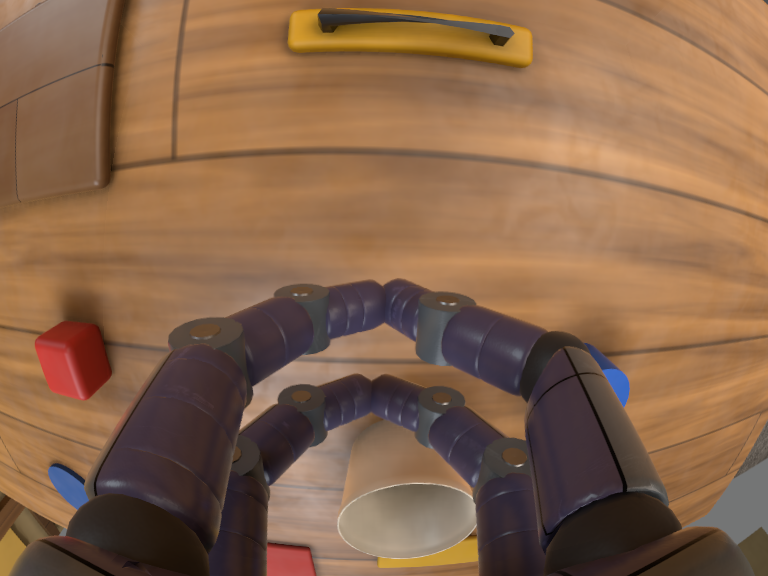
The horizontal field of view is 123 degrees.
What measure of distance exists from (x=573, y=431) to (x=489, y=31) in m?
0.200

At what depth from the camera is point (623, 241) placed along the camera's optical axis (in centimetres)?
22.6

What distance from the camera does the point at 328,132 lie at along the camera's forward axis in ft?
0.653

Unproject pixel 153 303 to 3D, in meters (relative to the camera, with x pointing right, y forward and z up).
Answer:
(-0.172, 0.229, -0.012)

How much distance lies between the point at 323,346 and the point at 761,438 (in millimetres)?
3563

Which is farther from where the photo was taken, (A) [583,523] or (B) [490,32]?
(B) [490,32]

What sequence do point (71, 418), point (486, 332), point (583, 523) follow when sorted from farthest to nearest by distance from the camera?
1. point (71, 418)
2. point (486, 332)
3. point (583, 523)

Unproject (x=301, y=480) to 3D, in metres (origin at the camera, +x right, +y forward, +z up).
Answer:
(-0.074, 0.285, -0.173)

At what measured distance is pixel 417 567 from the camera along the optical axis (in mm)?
345

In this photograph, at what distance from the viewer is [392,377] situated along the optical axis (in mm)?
153

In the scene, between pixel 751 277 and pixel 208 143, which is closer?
pixel 208 143

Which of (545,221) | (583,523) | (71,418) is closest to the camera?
(583,523)

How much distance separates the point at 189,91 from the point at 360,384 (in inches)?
8.19

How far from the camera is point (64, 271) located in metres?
0.217

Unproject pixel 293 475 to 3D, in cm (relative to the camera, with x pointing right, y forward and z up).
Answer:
(-8.1, 28.3, -16.7)

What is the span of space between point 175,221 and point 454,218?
185mm

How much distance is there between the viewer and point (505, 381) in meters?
0.093

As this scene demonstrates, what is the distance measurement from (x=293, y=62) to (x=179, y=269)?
0.514ft

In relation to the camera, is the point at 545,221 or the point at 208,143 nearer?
the point at 208,143

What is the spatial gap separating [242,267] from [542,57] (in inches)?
9.57

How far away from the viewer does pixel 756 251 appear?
9.13 inches

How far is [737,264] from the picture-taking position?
0.235 m

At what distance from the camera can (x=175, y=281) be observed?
224 millimetres
